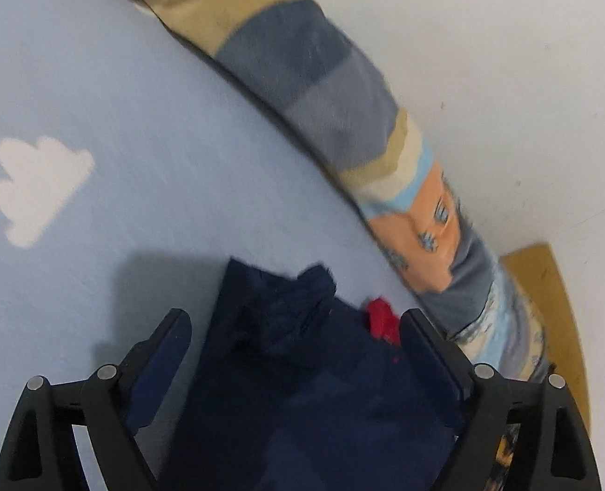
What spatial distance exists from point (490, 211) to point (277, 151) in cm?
106.1

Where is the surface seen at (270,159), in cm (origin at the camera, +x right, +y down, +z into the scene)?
(-3.3, -9.0, 29.0)

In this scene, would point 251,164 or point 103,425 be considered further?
point 251,164

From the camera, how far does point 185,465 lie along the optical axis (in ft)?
0.387

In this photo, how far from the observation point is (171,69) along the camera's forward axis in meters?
0.223

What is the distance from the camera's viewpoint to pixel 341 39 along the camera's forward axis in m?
0.283

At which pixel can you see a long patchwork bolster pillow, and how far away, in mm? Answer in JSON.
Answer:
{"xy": [322, 84], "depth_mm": 290}

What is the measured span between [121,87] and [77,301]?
0.173m

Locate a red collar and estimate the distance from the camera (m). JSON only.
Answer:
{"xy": [383, 317], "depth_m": 0.322}

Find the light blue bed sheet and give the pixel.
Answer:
[66, 84]

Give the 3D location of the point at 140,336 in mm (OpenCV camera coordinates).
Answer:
(-91, 53, 138)

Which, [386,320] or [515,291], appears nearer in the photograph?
[386,320]

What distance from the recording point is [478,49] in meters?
0.572

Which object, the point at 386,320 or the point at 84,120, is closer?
the point at 84,120

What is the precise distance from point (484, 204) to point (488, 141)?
29.0 cm

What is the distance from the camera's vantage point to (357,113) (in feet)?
1.019

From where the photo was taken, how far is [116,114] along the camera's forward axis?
0.548 feet

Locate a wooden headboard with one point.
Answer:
(545, 294)

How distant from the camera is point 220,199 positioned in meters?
0.222

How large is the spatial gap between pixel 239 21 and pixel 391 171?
266 mm

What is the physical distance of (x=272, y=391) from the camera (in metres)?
0.183

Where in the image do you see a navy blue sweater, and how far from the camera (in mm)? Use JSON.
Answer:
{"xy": [299, 396], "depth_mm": 196}
